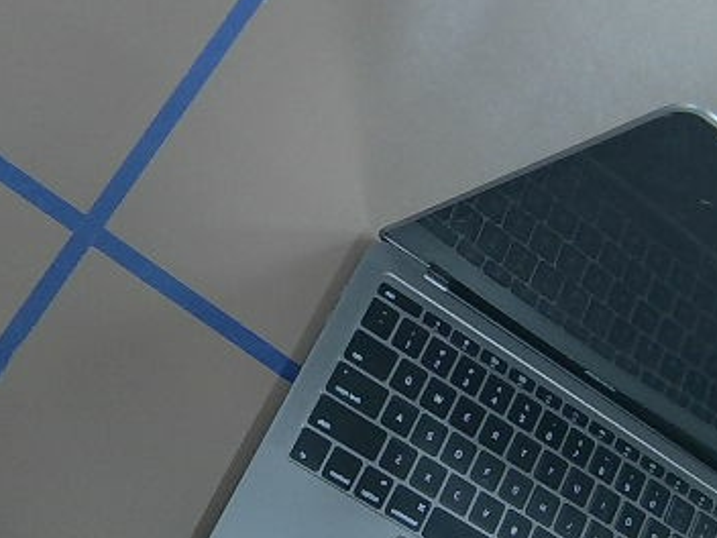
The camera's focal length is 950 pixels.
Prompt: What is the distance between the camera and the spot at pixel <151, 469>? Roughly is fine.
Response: It's 44 cm away.

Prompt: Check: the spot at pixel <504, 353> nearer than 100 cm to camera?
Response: Yes.

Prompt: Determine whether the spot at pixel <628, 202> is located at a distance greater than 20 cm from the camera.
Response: Yes.

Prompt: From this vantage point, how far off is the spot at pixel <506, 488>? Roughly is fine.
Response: Somewhere near 50 cm.

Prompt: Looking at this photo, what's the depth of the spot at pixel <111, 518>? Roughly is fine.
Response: 43 cm from the camera.

